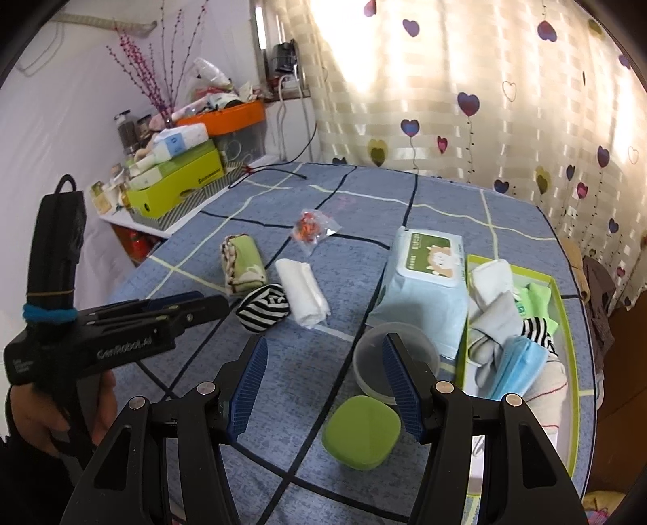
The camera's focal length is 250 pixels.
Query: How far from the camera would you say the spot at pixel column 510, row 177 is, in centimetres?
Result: about 47.8 centimetres
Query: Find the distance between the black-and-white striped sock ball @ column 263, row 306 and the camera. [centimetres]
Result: about 26.4 centimetres
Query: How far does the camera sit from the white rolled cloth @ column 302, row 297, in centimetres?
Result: about 27.7 centimetres
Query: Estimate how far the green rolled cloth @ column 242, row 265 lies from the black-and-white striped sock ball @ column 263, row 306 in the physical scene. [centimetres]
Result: about 8.5 centimetres
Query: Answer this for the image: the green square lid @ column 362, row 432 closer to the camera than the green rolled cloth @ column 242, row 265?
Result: yes
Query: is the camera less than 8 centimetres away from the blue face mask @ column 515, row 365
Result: no
